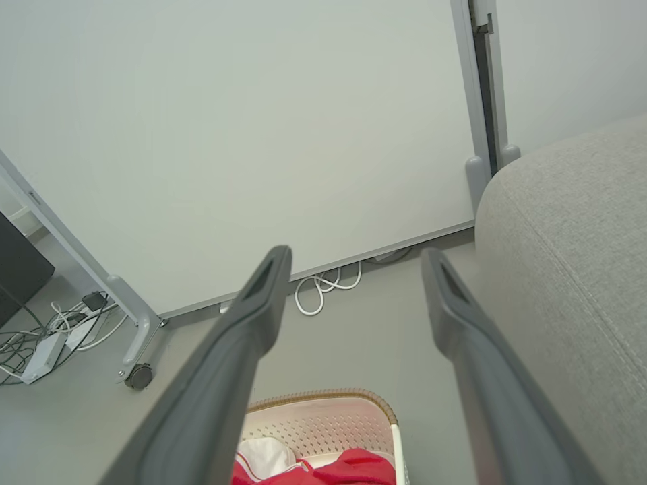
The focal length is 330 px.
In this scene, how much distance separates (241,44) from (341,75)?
0.186 m

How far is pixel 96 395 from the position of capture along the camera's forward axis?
93.2 centimetres

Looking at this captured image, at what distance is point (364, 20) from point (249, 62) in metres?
0.223

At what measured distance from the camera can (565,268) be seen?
0.854 feet

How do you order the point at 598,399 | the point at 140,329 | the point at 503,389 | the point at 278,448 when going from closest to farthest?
the point at 503,389 < the point at 598,399 < the point at 278,448 < the point at 140,329

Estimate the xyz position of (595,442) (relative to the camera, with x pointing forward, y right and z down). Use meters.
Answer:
(0.203, 0.189, 0.141)

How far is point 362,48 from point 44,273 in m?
2.095

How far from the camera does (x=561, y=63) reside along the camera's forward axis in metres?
0.573

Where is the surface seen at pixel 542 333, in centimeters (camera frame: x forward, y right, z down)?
(27.6, 19.8, 8.3)

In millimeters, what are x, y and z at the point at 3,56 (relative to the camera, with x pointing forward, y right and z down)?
(628, -593, -346)

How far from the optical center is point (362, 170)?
2.364ft

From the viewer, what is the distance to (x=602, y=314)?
21.6cm

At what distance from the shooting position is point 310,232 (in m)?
0.815

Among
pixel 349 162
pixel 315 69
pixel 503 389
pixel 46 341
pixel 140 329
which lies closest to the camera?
pixel 503 389

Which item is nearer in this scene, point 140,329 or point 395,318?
point 395,318

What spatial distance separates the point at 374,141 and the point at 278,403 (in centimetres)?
52.1

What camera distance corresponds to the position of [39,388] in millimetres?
1073

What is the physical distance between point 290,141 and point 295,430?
0.535 m

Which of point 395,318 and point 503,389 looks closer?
point 503,389

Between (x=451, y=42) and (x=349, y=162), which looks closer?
(x=451, y=42)

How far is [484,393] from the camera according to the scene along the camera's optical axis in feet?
0.198

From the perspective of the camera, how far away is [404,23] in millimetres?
564

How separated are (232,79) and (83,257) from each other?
0.606 metres
